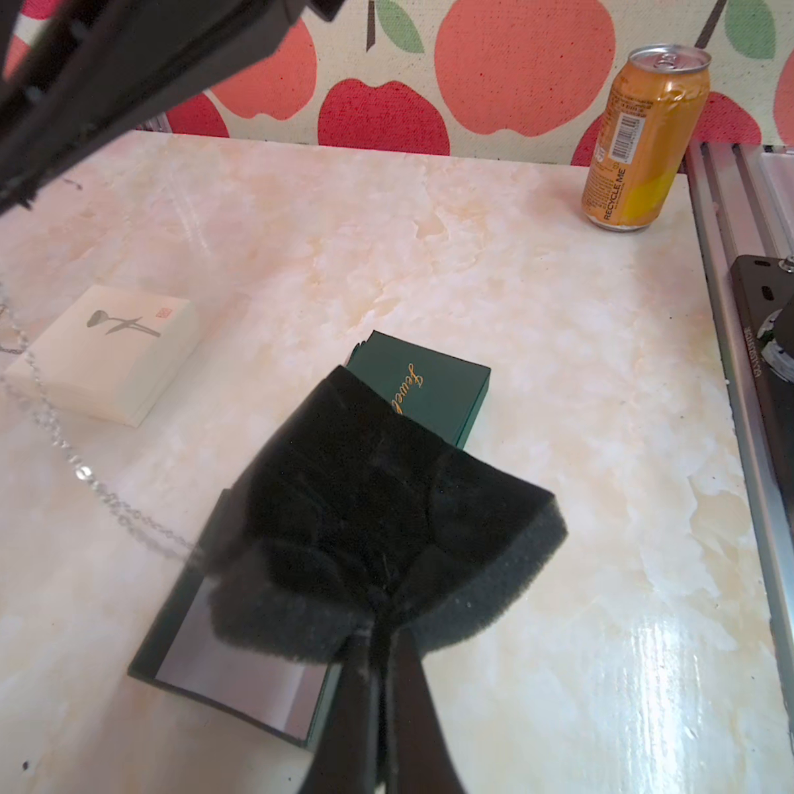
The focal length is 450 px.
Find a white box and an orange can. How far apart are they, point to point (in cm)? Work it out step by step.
White box: pixel (104, 344), depth: about 29.5 cm
Orange can: pixel (645, 137), depth: about 33.0 cm
Gap across the image: about 40.7 cm
Depth gap = 33.0 - 29.5 = 3.5 cm
Distance = sqrt(gap across the image^2 + depth gap^2) = sqrt(40.7^2 + 3.5^2) = 40.9 cm
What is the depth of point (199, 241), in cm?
43.2
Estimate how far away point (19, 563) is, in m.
0.244
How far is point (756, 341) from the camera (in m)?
0.293
